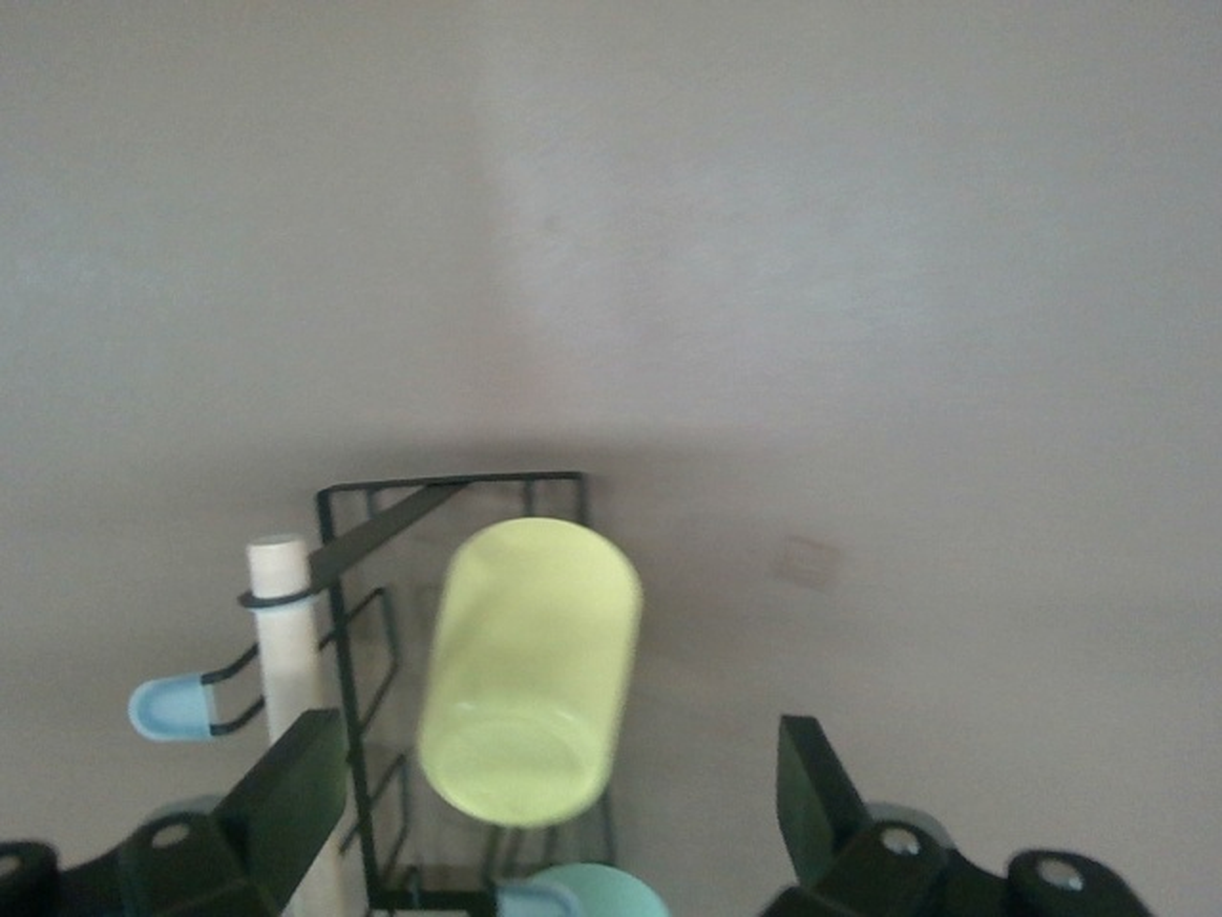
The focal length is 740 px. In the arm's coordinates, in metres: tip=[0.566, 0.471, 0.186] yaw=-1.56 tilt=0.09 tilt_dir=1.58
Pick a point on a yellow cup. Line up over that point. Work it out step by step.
Yellow cup: at (541, 600)
Going straight down, the gripper lands at: (606, 599)
Offset right in the image: about -0.021 m
Offset up in the image: about 0.002 m
Image right, in the arm's axes = (cos(yaw), sin(yaw)) = (cos(-1.56), sin(-1.56)) = (0.011, -1.000)
Image up, in the arm's axes = (-sin(yaw), cos(yaw)) = (1.000, 0.011)
Move = offset right * image right + offset up * image up = -0.021 * (0.011, -1.000) + 0.002 * (1.000, 0.011) = (0.002, 0.021) m
Target = tip + move = (0.566, 0.471) + (0.002, 0.021) = (0.568, 0.492) m
Distance to move = sqrt(0.002^2 + 0.021^2) = 0.021 m
Lined up to begin with (within 0.02 m)? 0.021 >= 0.02, so no
